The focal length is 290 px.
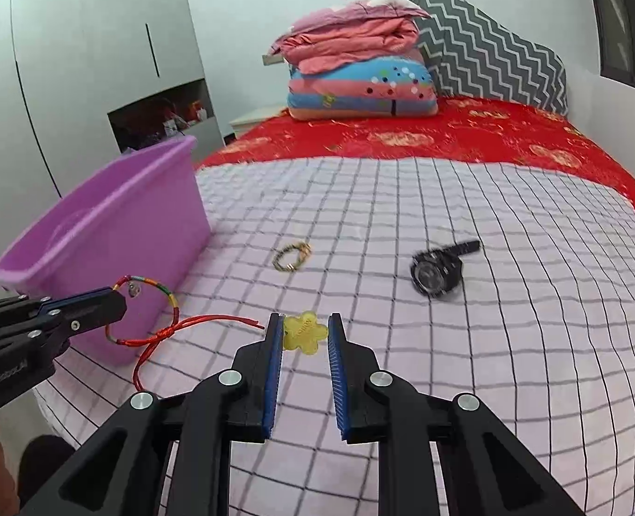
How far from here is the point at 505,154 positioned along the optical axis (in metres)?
0.68

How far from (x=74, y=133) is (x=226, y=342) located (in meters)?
1.66

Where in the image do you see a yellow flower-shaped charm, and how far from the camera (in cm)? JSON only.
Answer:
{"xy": [305, 333], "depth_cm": 12.0}

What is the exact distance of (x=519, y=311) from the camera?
28.2cm

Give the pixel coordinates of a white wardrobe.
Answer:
(70, 57)

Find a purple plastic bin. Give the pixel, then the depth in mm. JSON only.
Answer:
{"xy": [116, 239], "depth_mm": 269}

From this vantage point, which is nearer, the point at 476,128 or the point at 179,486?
the point at 179,486

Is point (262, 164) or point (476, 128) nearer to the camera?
point (262, 164)

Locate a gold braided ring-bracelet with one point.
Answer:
(292, 258)

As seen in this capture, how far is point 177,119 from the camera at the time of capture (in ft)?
6.31

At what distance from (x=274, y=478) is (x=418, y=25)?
191.6 cm

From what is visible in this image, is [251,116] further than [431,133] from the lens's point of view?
Yes

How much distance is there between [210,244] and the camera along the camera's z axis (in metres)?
0.48

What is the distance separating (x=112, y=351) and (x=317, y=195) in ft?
1.50

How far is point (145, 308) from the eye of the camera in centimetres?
32.8

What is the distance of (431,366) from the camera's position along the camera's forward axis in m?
0.26

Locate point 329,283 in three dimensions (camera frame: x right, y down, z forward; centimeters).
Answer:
(1.5, 3.3, 37.3)

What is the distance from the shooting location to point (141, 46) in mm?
1273

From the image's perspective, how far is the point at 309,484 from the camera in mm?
184

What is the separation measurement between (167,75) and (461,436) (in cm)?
236.5

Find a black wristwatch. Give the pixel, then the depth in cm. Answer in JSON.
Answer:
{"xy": [436, 272], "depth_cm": 32.0}

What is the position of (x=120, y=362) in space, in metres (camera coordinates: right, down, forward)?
(-0.252, 0.135, 0.287)
